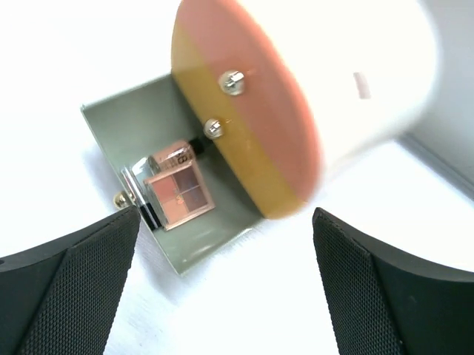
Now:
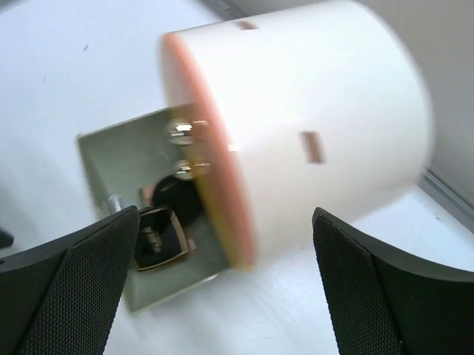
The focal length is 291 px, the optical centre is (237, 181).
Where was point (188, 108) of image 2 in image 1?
[241, 57]
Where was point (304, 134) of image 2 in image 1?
[354, 75]
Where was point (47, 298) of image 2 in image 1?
on the gripper
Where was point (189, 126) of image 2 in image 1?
[242, 76]
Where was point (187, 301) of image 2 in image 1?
[211, 262]
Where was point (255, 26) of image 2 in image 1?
out of view
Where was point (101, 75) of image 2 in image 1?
[78, 45]
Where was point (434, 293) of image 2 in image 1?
on the gripper
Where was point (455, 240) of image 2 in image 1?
[423, 180]
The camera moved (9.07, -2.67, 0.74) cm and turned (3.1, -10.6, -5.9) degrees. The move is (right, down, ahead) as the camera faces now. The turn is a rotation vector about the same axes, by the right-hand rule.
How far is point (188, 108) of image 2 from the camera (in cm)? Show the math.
Same point in image 1: (241, 57)
Lens distortion: small
Corrected for the turn = (241, 57) rotated by (-3.1, 10.6, 5.9) degrees = (307, 76)
Shift in x = 307 − 188 = 119 px
Pixels from centre = 307 − 237 = 70 px
Depth = (focal length × move right − pixels from centre × move ahead) / shift = (291 × 9.07 − 70 × 0.74) / 119 = (2639.37 − 51.8) / 119 = 2587.57 / 119 = 21.7 cm
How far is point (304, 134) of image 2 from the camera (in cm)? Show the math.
Same point in image 1: (354, 75)
Lens distortion: small
Corrected for the turn = (354, 75) rotated by (-3.1, 10.6, 5.9) degrees = (430, 99)
Shift in x = 430 − 304 = 126 px
Pixels from centre = 430 − 237 = 193 px
Depth = (focal length × move right − pixels from centre × move ahead) / shift = (291 × 9.07 − 193 × 0.74) / 126 = (2639.37 − 142.82) / 126 = 2496.55 / 126 = 19.8 cm
